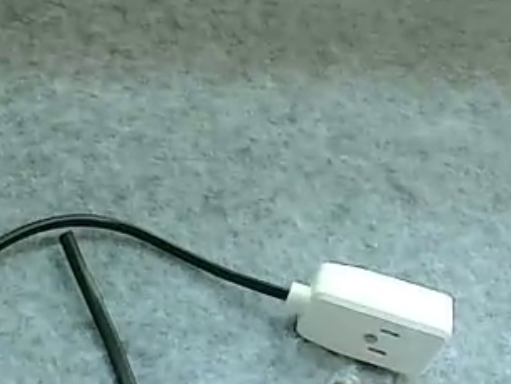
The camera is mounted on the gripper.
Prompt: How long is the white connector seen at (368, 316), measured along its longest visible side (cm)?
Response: Roughly 5.8 cm at its longest.

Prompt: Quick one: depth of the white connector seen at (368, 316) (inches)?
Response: Looks like 10.5 in.

